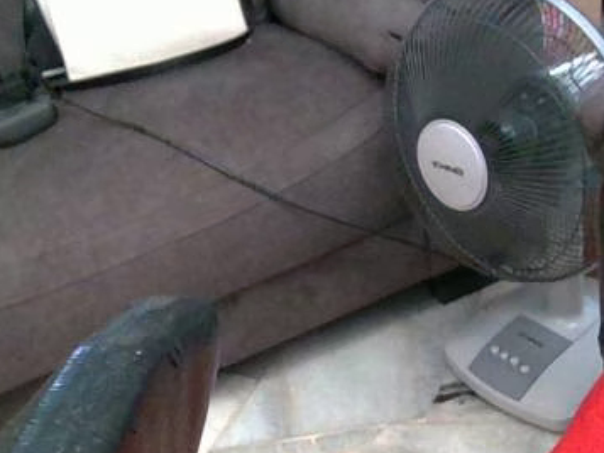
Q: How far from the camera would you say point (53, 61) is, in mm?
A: 1118 millimetres
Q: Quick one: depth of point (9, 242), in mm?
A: 825 millimetres
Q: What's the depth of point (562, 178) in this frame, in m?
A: 0.656 metres
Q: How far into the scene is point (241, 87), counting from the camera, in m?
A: 0.917 metres
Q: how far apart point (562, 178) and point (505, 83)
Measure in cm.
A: 10.8 centimetres
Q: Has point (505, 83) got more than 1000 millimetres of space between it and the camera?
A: no
